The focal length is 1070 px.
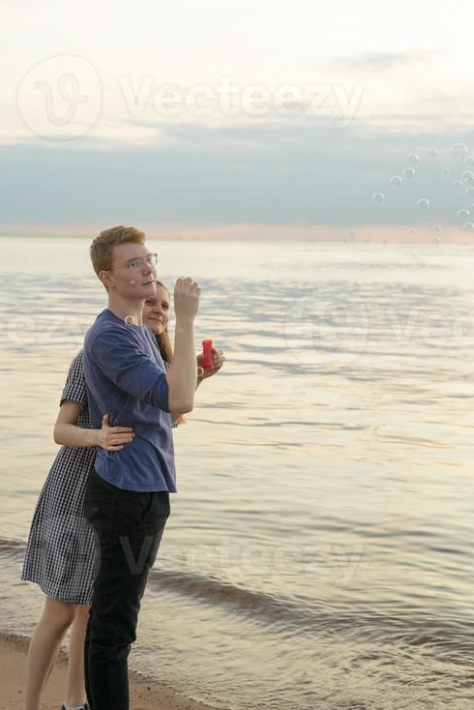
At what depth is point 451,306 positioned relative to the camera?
4260cm

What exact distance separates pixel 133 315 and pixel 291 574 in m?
4.07

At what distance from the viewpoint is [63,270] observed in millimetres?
70727

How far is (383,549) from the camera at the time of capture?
8156 mm

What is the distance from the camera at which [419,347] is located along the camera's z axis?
26328 millimetres

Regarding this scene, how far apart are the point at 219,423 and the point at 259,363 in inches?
280

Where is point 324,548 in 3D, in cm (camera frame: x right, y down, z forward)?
(66, 147, 815)

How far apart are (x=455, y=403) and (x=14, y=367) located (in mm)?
7814

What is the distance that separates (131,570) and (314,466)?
7.51 m

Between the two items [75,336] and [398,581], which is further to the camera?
[75,336]

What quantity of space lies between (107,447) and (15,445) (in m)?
8.38

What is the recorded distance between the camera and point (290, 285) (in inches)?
2120

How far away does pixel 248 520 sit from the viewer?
8861mm

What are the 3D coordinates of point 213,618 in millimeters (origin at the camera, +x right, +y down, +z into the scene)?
(-148, 1645, 6713)

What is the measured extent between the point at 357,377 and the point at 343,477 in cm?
949

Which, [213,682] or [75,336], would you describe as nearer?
[213,682]

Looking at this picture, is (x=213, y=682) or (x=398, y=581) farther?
(x=398, y=581)

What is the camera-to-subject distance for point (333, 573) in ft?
24.8

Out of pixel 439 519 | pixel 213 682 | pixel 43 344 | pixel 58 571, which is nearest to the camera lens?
pixel 58 571

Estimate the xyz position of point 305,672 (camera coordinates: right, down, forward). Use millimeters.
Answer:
(372, 1732, 5865)

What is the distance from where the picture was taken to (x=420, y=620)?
6.65 metres

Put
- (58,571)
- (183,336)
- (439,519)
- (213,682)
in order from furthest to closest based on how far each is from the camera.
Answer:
(439,519) > (213,682) > (58,571) > (183,336)

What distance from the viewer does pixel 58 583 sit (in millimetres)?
4139
